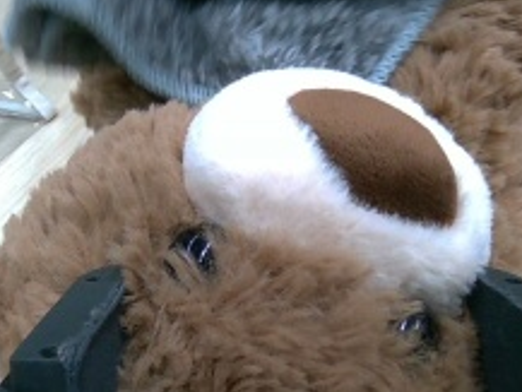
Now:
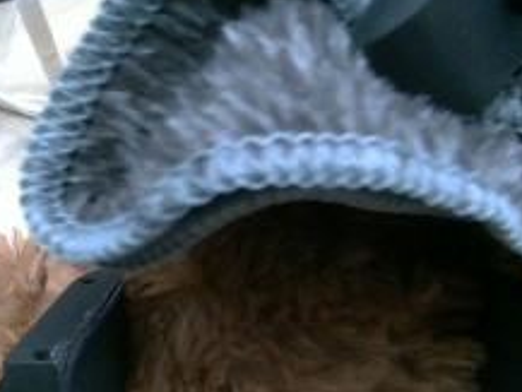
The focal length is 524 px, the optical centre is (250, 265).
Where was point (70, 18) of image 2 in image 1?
hidden
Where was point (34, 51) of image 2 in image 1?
out of view
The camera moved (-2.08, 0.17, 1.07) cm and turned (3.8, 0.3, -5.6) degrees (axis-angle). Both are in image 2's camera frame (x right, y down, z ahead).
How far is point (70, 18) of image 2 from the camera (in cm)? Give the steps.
In image 1: hidden, so can't triangulate
Depth by eye: about 46.0 cm
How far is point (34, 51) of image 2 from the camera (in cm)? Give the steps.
In image 1: out of view, so can't triangulate
Depth by eye: about 28.2 cm
